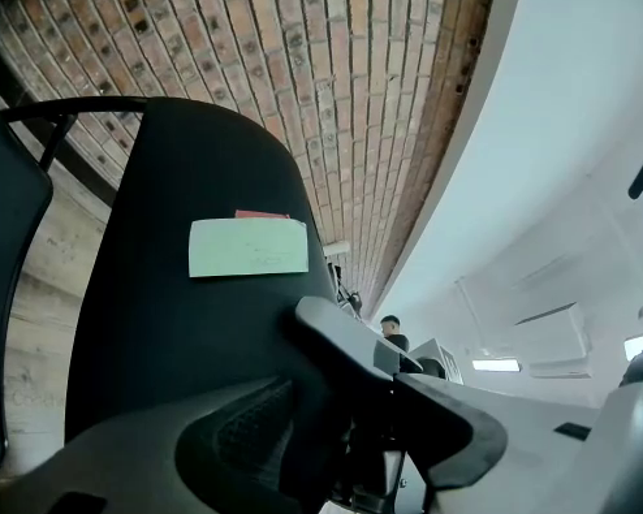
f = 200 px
Prompt: Distance of pixel [471, 273] from the lens?
a: 3.91 m
b: 1.63 m
c: 1.05 m
d: 2.53 m
Response: d

Prompt: Say the depth of pixel [461, 229].
a: 2.44 m
b: 4.95 m
c: 1.21 m
Response: c

Prompt: Measure the straight-line distance from pixel [513, 380] to pixel [451, 289].
a: 0.60 m
b: 2.99 m
c: 1.03 m
d: 1.75 m
Response: d

